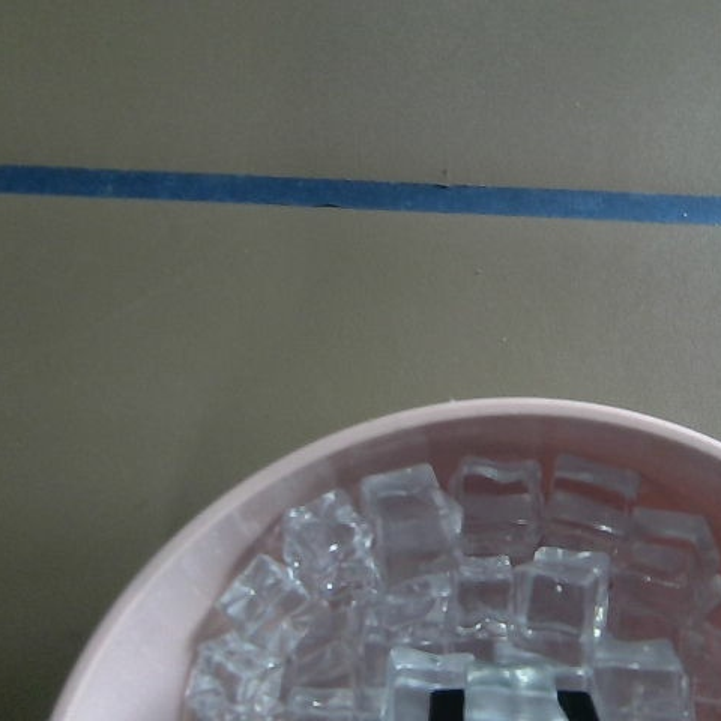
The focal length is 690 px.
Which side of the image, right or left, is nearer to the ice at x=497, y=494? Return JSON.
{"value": "right"}
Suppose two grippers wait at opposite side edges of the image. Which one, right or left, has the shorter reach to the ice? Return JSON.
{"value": "right"}
